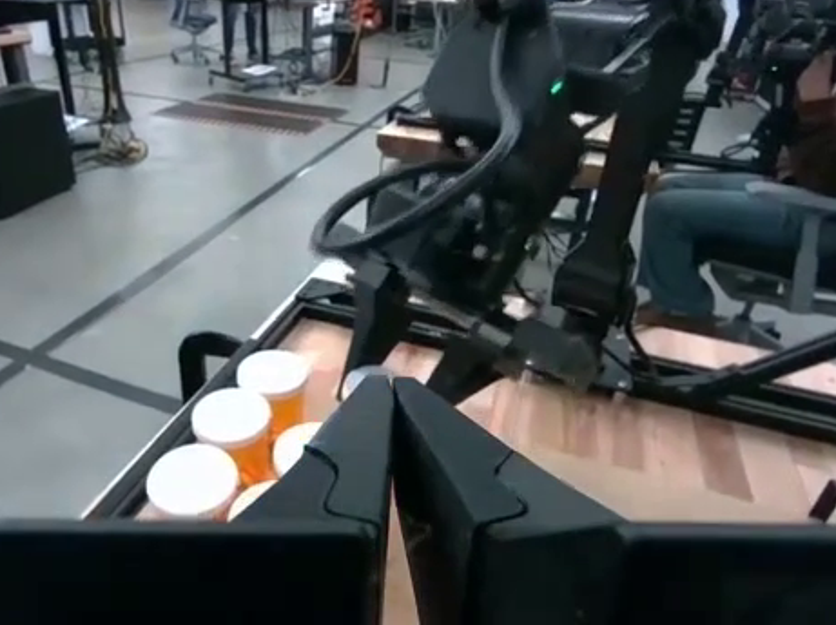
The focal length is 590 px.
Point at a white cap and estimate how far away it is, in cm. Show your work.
Pixel: (191, 480)
Edge pixels: (145, 481), (238, 481)
Span in pixels = 238 − 145 = 93 px
Actual span ≈ 4.6 cm
Depth = focal length × actual span / span in pixels = 590 × 4.6 / 93 = 29.2 cm
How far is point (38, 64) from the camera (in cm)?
457.4
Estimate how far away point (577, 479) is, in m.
0.59
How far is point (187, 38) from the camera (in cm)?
629.5
